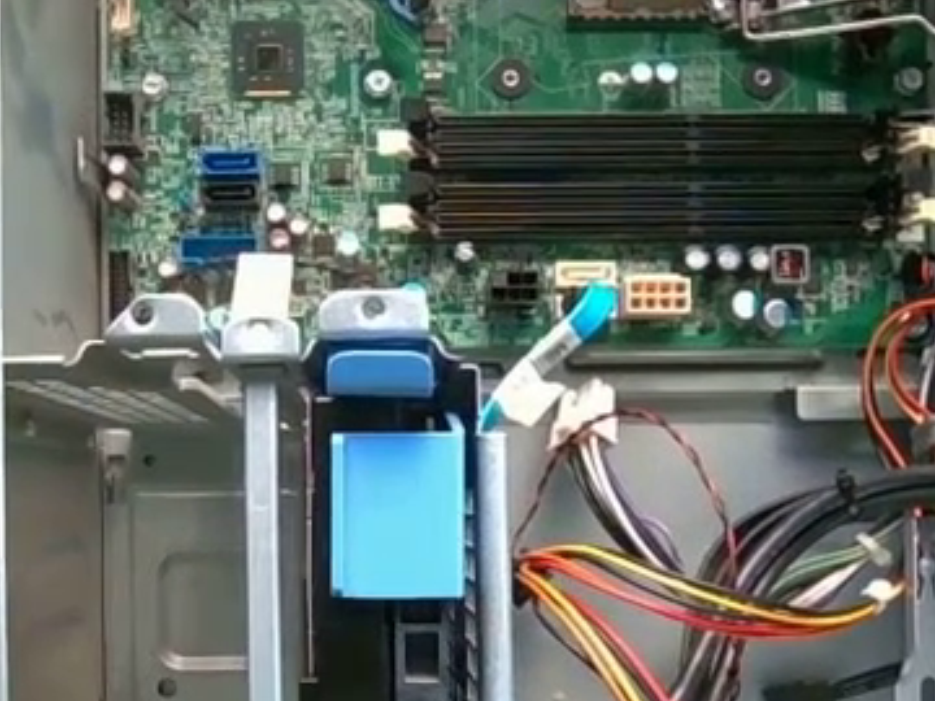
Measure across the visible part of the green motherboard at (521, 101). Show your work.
Physical size ≈ 24.0 cm
Opposite edges: (107, 101), (920, 101)
Size in pixels = 920 - 107 = 813 px
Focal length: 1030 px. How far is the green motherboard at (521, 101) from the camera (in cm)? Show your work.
Distance = focal length · physical size / size in pixels = 1030 · 24.0 / 813 = 30.4 cm
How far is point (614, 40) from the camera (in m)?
0.302
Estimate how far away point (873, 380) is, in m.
0.301
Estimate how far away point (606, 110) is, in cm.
30.1
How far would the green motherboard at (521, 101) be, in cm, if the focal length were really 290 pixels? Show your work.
Distance = focal length · physical size / size in pixels = 290 · 24.0 / 813 = 8.6 cm
